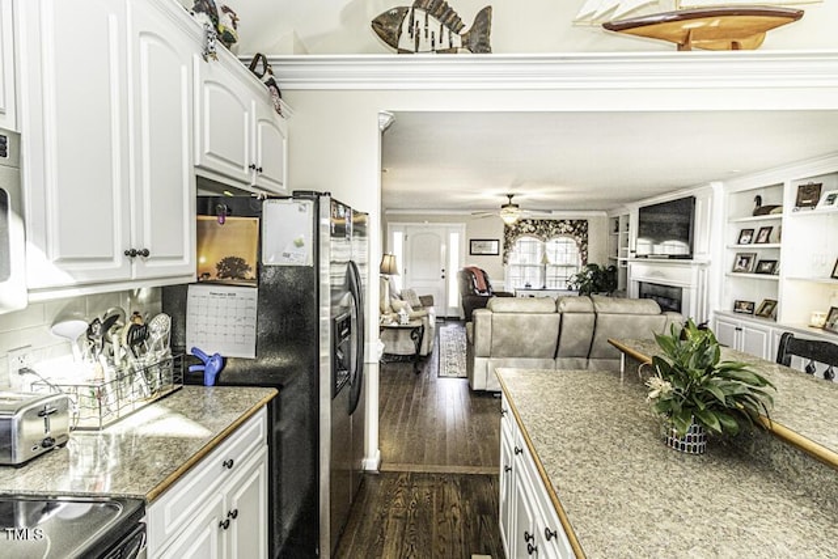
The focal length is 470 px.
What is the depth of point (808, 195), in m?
4.387
